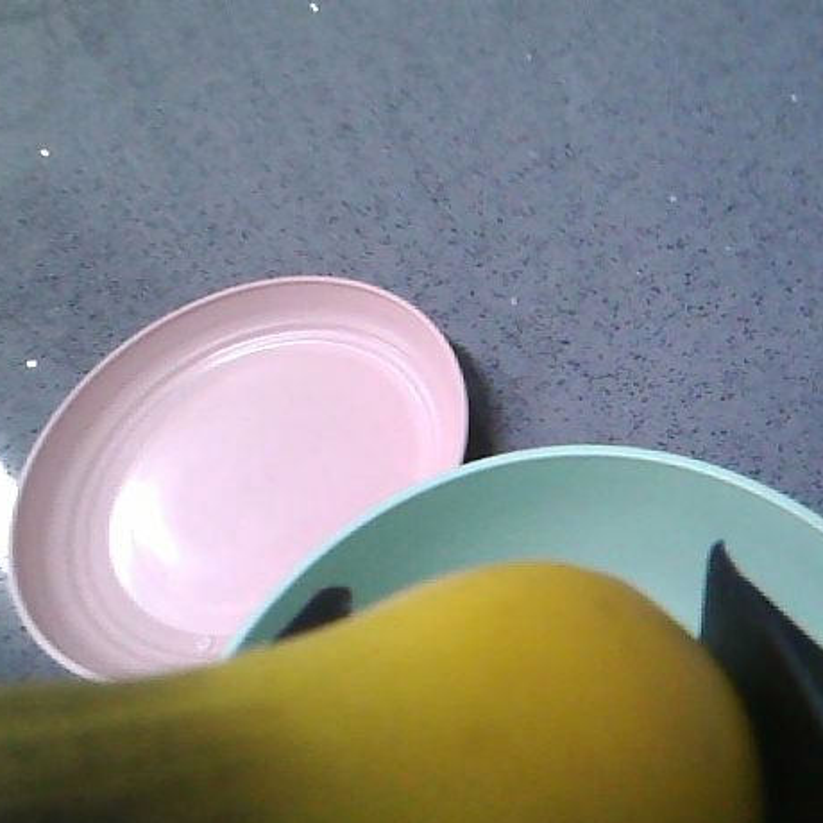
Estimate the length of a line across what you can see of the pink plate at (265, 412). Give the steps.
Actual span ≈ 19.7 cm
Edges: (23, 620), (411, 306)
Span in pixels = √((411 - 23)² + (620 - 306)²) = 499 px
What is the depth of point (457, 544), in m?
0.267
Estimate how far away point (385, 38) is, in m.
0.580
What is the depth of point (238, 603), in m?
0.350
